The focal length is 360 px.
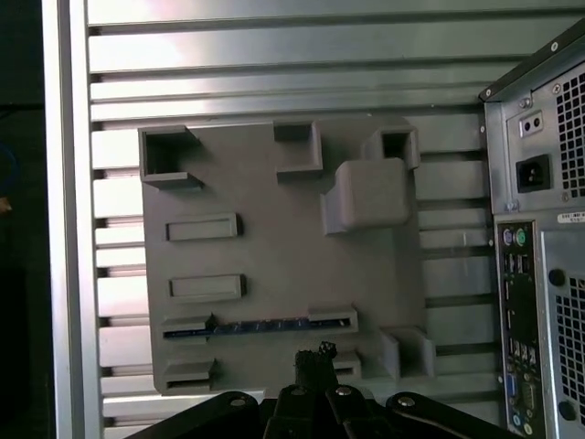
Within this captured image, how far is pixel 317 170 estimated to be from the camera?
25.2 cm

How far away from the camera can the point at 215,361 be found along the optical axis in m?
0.281

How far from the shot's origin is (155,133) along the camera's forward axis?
0.249 m

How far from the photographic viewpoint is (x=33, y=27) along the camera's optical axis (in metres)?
1.105

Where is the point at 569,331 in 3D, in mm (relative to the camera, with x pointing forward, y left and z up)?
(218, -170, -65)

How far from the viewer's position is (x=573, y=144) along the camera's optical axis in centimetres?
22.7

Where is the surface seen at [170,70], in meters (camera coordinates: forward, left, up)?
(0.297, 0.100, 0.127)

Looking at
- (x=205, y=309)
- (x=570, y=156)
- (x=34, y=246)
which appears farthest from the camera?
(x=34, y=246)

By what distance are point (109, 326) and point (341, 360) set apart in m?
0.185

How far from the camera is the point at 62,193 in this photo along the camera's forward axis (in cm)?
29.0

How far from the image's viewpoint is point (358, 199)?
0.149m

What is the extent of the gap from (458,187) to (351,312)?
0.452 ft

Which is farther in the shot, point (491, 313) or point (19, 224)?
point (19, 224)

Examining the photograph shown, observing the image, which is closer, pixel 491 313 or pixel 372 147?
pixel 372 147

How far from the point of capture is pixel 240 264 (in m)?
0.284

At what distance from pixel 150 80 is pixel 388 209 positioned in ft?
0.790

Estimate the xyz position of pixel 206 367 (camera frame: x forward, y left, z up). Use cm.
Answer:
(26.7, 6.3, -10.6)

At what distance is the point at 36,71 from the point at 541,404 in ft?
4.623

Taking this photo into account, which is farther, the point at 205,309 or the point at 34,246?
the point at 34,246

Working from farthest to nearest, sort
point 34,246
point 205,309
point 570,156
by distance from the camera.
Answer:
point 34,246 → point 205,309 → point 570,156

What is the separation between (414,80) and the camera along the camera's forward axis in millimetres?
299

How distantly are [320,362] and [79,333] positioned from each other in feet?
0.756

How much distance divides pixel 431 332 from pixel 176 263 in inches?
8.34
